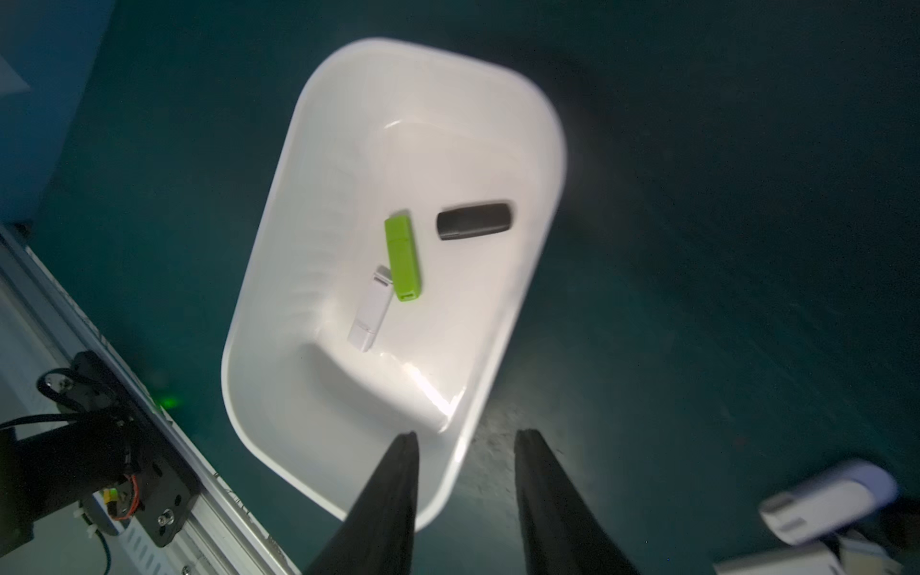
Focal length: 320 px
Q1. how far ahead along the gripper direction is the dark flash drive
[a] 21.8 cm
[b] 14.4 cm
A1. b

Q2. what's the side-to-side gap from the fingers to the dark flash drive
Report lengths in centimetres.
A2. 1.1 cm right

Q3. Is the dark flash drive higher or lower than the gripper's aim point in the wrist camera, and by what distance?
[a] 2.2 cm up
[b] 2.2 cm down
A3. a

